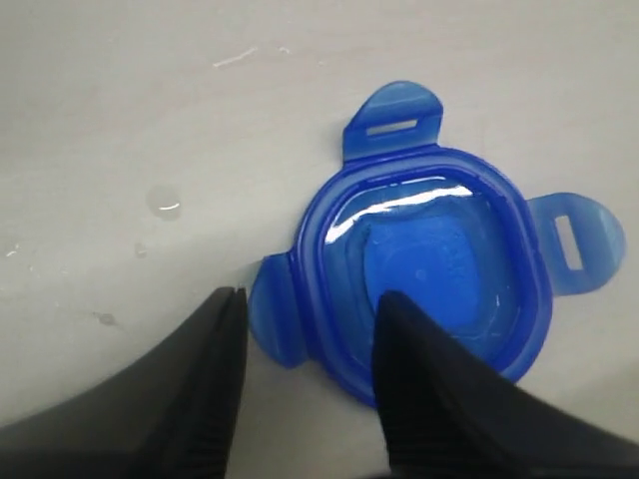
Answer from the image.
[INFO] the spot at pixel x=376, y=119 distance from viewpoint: 16 cm.
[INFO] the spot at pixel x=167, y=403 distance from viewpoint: 7 cm.
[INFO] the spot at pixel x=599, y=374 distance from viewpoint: 17 cm.
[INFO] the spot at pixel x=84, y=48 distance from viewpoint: 17 cm.
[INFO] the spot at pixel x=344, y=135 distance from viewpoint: 16 cm.
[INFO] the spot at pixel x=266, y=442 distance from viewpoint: 16 cm.
